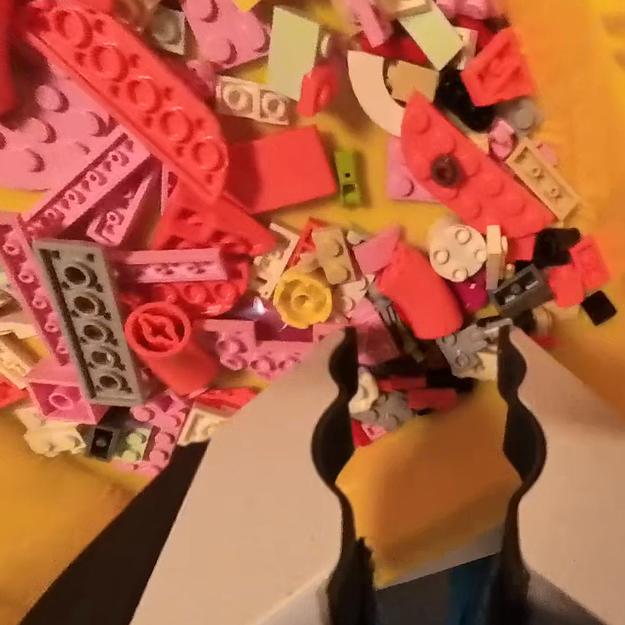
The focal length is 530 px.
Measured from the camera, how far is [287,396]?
0.355 ft

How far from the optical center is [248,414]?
0.104 meters

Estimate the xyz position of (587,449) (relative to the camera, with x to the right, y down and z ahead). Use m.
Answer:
(0.047, 0.024, 0.081)

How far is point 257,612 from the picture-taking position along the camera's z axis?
0.064m

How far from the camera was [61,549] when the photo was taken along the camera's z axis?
0.588ft

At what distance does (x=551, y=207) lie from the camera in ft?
0.460

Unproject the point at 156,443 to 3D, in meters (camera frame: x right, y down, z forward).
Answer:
(-0.051, 0.047, 0.191)

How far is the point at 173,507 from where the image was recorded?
0.084 metres

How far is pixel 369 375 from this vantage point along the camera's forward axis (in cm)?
16.7

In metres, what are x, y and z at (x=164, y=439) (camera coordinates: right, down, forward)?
(-0.047, 0.045, 0.188)

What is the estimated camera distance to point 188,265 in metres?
0.149

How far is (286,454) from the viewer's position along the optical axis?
92 millimetres
